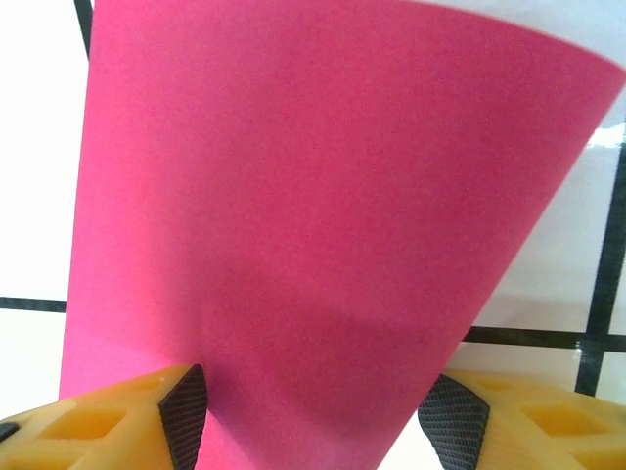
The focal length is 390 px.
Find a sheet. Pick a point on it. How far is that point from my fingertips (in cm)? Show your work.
Where the fingertips would meet: pixel (321, 381), depth ~ 9.3 cm
Sheet: pixel (323, 196), depth ~ 6.6 cm
Forward = object depth - fingertip depth = 6.6 - 9.3 = -2.7 cm
Right of the fingertips ~ 0.0 cm
Down from the fingertips ~ -4.2 cm
Straight-line distance = sqrt(forward**2 + right**2 + down**2) = sqrt((-2.7)**2 + 0.0**2 + (-4.2)**2) = 5.0 cm
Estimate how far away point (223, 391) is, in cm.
9.0
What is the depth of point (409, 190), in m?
0.06
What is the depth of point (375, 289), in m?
0.07
